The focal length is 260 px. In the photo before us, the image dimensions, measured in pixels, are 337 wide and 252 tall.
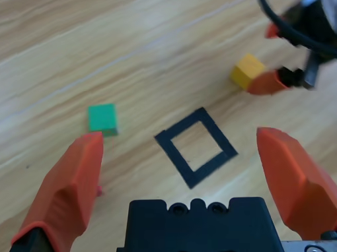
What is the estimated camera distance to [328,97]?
490 millimetres

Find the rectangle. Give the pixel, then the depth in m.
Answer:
(196, 146), 0.430 m

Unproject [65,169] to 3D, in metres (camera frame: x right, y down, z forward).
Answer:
(-0.039, 0.016, 0.098)

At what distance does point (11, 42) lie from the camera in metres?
0.46

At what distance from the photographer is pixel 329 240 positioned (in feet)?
0.26

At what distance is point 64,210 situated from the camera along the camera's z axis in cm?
9.0

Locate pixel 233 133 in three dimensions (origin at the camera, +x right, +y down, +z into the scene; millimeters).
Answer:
(112, 12, 445)

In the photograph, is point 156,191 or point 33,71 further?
point 33,71

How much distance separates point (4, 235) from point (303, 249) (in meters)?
0.41

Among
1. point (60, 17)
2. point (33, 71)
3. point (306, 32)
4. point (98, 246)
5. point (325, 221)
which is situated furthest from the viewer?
point (60, 17)

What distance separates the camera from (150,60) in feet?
1.55

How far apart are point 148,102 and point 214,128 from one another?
121mm

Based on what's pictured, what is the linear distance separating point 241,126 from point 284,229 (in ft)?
0.57

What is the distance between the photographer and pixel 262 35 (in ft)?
1.71

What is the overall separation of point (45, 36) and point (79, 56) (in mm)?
76

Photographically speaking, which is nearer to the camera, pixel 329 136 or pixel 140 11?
pixel 329 136

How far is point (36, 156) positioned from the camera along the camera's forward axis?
0.40 metres

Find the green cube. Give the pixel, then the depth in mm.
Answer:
(103,118), 386 mm

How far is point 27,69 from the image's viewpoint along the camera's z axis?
1.450 ft
